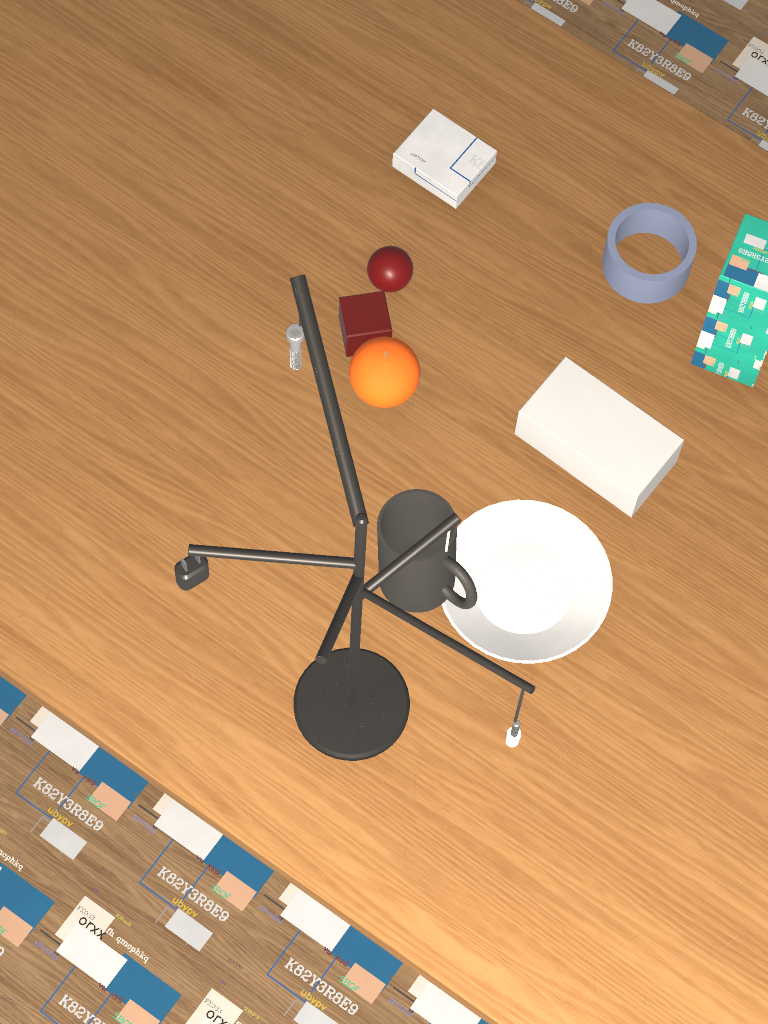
<question>The box located at (444,158) and the charger located at (191,572): which of them is farther from the lens?</question>
<answer>The box, by depth.</answer>
<question>Tell me the distance from the viewpoint to the plate located at (530,581). Measure in metres.</question>
<answer>I'd estimate 2.34 m.</answer>
<question>Measure the surface at (67,993) to the charger located at (191,572), straight line. Measure in metres.</question>
<answer>Around 1.21 m, point to point.</answer>
